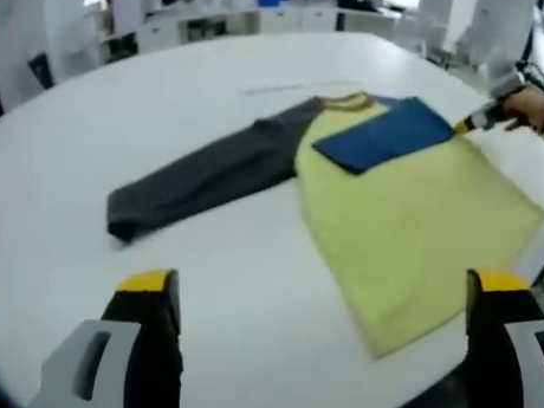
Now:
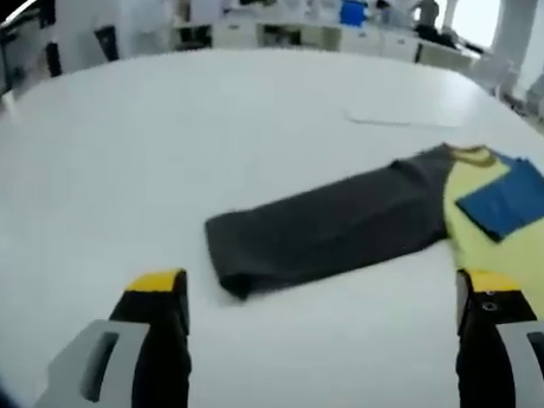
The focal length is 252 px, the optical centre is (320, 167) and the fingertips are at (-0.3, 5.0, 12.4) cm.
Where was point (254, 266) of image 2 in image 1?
[126, 216]
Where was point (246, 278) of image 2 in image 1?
[127, 226]
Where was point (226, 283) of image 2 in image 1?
[114, 233]
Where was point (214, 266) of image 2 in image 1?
[108, 224]
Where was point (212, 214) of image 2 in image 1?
[117, 189]
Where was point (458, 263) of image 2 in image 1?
[303, 196]
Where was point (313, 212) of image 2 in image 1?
[182, 172]
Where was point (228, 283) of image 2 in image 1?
[115, 232]
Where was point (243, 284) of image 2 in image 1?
[125, 231]
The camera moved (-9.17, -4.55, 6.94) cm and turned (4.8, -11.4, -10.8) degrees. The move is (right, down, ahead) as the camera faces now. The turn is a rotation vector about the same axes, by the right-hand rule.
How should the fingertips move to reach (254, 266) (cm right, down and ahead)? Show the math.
Same point in image 1: (126, 216)
Lens distortion: too large to triangulate
Estimated depth ≈ 20.0 cm
Right of the camera ≈ -5.7 cm
Down from the camera ≈ 8.5 cm
Offset = (right, down, depth) - fingertips = (-5.7, 8.5, 20.0) - (-0.3, 5.0, 12.4) = (-5.4, 3.5, 7.6) cm
If I closed now, would that point be between the fingertips? no
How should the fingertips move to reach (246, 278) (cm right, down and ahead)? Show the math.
Same point in image 1: (127, 226)
Lens distortion: too large to triangulate
Estimated depth ≈ 18.8 cm
Right of the camera ≈ -6.2 cm
Down from the camera ≈ 9.2 cm
Offset = (right, down, depth) - fingertips = (-6.2, 9.2, 18.8) - (-0.3, 5.0, 12.4) = (-5.9, 4.2, 6.4) cm
If I closed now, would that point be between the fingertips? no
